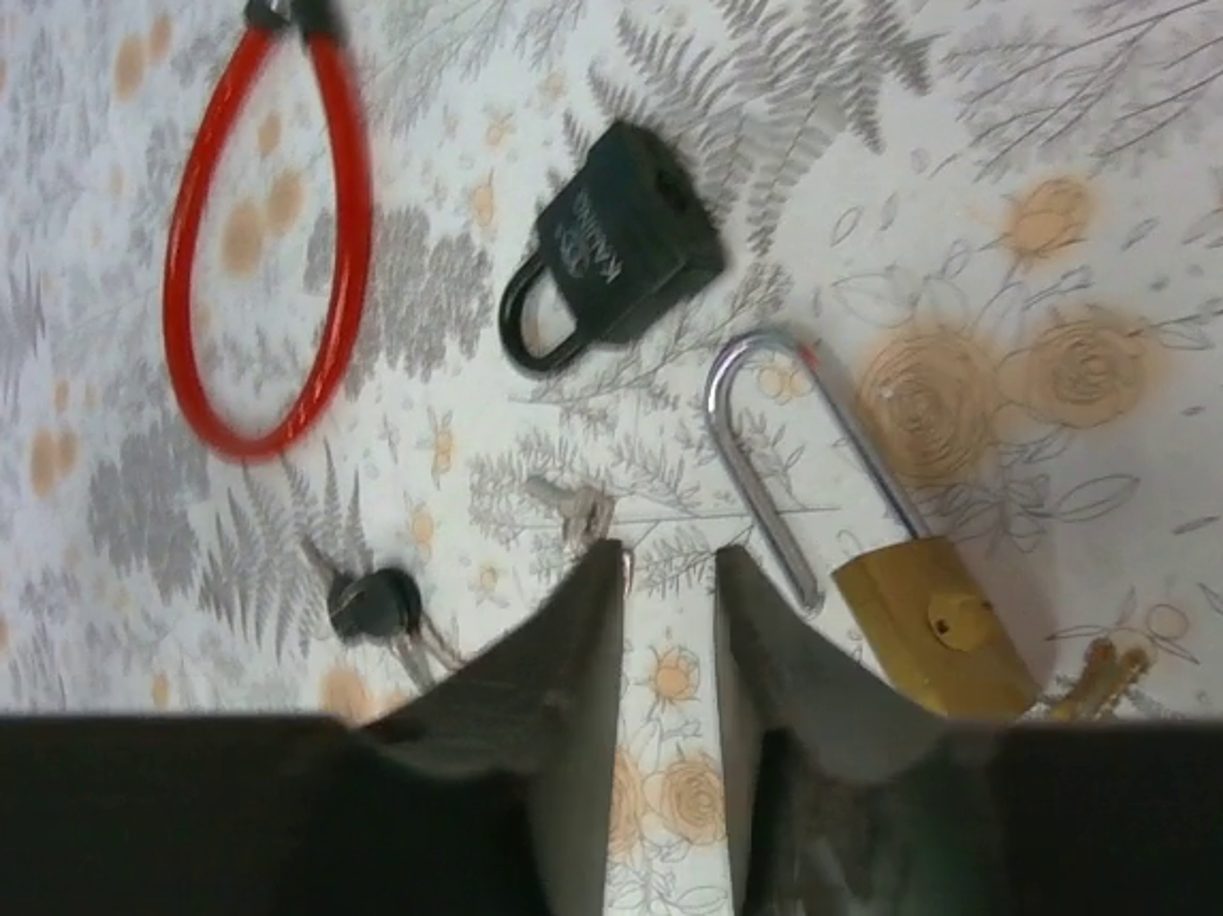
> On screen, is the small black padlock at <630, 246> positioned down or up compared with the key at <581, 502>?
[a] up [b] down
a
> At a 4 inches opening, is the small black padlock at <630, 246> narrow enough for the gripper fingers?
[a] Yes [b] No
a
